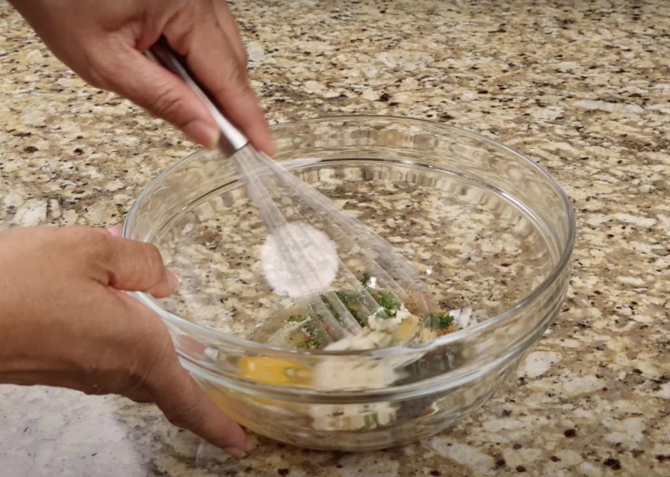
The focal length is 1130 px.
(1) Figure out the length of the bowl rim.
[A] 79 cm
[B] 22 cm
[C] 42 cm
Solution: [B]
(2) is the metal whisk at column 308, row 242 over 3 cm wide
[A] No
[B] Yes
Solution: [B]
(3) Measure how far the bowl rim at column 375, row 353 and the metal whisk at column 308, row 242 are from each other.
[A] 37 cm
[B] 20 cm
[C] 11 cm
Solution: [B]
